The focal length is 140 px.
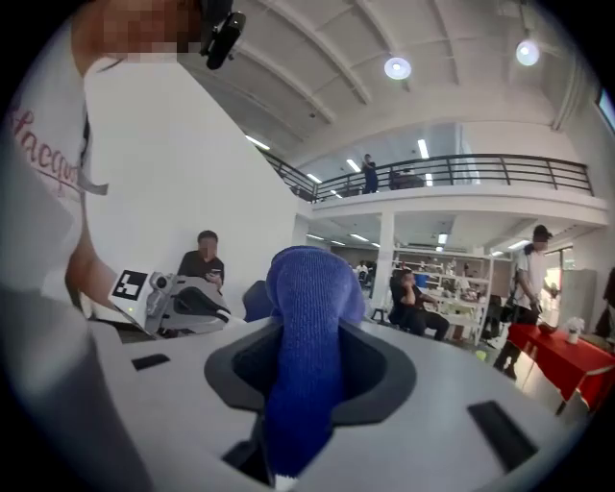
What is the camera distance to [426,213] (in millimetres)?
2495

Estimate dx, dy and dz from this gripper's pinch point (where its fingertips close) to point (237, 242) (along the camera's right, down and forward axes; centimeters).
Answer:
(-89.4, -9.7, 157.1)

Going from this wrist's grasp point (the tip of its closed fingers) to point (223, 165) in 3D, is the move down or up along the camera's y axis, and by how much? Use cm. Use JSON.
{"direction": "up", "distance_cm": 103.5}

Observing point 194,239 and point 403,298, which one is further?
point 403,298

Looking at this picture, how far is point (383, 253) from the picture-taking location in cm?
285.7

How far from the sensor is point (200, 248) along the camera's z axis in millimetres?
1234

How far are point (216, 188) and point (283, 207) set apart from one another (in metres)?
1.01

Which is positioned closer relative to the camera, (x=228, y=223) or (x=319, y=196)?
(x=228, y=223)

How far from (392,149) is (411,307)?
5.72m

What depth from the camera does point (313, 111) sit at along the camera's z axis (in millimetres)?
4233

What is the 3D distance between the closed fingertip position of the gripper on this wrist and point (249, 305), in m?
1.43

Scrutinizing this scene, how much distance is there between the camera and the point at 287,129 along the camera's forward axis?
515.2cm

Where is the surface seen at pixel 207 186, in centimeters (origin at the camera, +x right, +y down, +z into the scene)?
(-117.0, -67.0, 136.5)

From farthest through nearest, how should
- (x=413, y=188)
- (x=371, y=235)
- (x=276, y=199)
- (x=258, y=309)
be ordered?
(x=371, y=235), (x=413, y=188), (x=276, y=199), (x=258, y=309)

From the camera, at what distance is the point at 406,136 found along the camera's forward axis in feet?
12.36

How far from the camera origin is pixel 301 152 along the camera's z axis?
5780 mm

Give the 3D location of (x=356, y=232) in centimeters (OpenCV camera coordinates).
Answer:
(194.1, -61.0, 606.9)

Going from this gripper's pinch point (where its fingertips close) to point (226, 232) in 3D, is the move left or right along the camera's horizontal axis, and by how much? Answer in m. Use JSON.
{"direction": "left", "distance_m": 0.993}

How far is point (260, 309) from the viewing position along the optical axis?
1.30m

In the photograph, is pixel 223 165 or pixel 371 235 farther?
pixel 371 235

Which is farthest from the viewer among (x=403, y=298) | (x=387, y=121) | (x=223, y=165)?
(x=387, y=121)

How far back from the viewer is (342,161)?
603.5cm

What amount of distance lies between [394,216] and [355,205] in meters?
1.02

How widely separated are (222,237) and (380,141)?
233.86 inches

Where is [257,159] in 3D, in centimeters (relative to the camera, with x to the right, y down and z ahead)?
(-76.2, -122.2, 180.8)

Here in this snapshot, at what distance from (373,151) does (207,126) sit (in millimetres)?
5801

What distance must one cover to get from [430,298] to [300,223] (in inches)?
197.95
